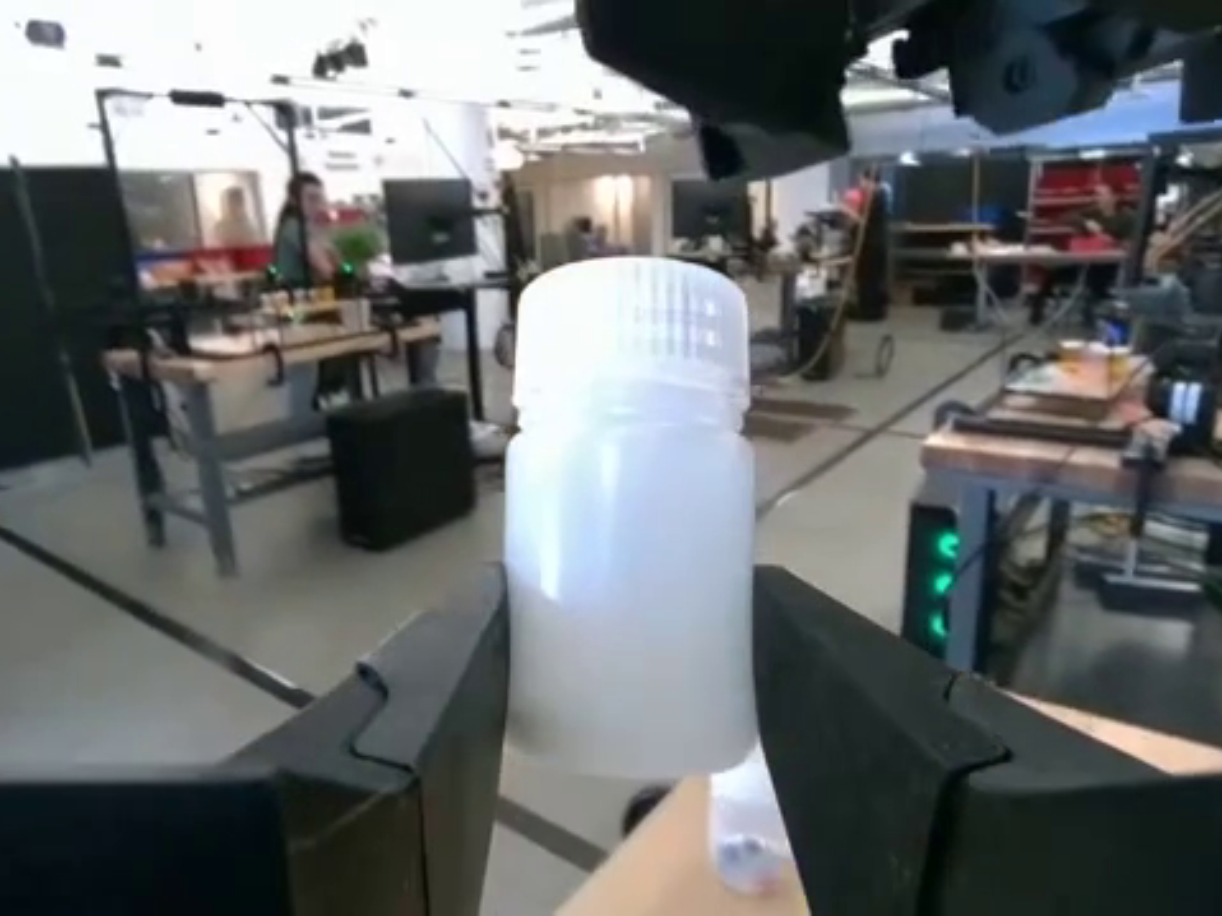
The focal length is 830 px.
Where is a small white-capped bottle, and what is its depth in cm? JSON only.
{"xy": [751, 853], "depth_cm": 35.7}
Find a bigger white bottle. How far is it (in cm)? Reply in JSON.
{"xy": [631, 455], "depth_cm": 9.7}
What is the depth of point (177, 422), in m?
3.532
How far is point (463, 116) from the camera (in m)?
5.082
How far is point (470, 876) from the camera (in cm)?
7.8
